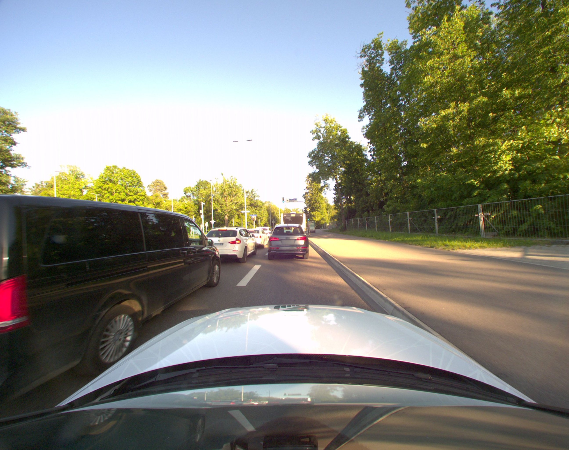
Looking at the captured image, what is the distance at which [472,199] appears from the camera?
486 inches

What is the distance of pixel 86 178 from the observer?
222ft

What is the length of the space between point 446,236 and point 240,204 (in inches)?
2213

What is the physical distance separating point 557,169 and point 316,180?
28867 mm

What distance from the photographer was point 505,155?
36.9 ft

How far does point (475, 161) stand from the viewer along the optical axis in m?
14.3

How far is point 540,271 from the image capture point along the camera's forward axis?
5.05 meters

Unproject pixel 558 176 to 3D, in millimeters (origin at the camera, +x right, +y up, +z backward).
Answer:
(12754, 2186, -10073)

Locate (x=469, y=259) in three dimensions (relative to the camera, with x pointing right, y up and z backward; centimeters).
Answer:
(594, -114, -697)

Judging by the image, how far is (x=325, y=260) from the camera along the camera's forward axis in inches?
362

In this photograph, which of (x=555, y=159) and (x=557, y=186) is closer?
(x=557, y=186)

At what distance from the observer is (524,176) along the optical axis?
447 inches

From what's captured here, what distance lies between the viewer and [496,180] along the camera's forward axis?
470 inches

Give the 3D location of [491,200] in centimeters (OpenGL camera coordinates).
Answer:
(1168, 134, -1223)

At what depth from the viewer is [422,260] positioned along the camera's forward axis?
23.7 feet

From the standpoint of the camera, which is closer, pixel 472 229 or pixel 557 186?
pixel 557 186

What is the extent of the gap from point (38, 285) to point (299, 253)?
768 cm

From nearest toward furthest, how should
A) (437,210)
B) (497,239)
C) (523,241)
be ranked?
(523,241), (497,239), (437,210)

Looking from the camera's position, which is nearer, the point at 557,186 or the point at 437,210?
the point at 557,186

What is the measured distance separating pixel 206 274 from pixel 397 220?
2293cm

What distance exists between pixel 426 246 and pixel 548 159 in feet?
27.0

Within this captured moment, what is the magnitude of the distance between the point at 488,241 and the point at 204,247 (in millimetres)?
12330

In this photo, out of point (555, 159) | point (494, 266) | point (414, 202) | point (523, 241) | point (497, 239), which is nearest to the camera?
point (494, 266)
